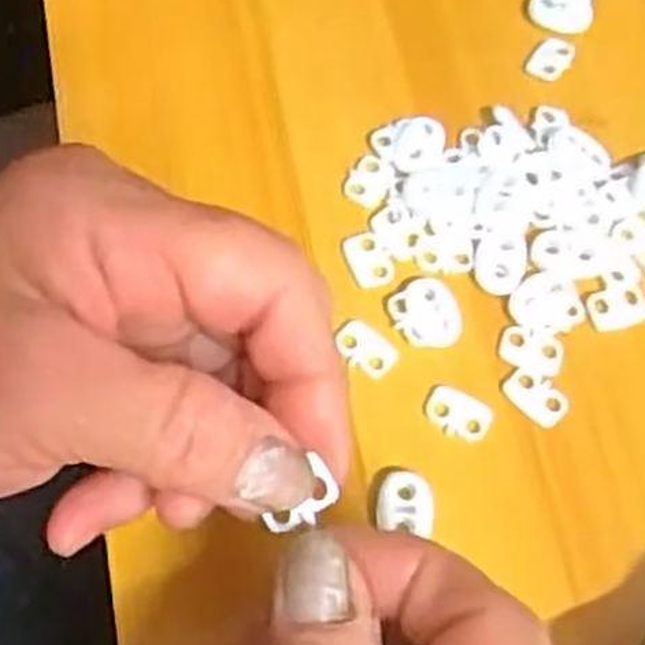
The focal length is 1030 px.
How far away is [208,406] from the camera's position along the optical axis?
0.642 feet

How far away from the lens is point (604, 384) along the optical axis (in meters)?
0.322

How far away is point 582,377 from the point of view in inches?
12.63

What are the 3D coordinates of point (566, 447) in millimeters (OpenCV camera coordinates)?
(70, 36, 311)

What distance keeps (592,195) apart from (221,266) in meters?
0.183

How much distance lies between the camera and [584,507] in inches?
12.02

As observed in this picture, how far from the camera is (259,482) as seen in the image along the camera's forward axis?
208mm

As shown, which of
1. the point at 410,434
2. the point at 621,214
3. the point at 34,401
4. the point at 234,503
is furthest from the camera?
the point at 621,214

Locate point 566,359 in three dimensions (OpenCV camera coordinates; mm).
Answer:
(73, 11, 322)

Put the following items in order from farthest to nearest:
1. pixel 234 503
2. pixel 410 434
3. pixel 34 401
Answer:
pixel 410 434, pixel 234 503, pixel 34 401

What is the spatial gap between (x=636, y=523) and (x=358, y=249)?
114 mm

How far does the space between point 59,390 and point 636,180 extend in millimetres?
230

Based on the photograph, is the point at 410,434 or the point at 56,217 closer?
the point at 56,217

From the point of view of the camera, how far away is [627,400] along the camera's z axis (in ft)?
1.052

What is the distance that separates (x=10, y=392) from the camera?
0.590 feet

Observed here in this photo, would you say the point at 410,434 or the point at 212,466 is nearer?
the point at 212,466

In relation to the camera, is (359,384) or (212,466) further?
(359,384)

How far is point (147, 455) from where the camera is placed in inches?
7.54

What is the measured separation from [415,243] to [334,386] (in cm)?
12.7

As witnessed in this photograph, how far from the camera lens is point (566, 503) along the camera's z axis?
305mm

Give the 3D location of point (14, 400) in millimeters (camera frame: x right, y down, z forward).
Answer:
(-55, 14, 180)

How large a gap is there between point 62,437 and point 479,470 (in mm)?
152
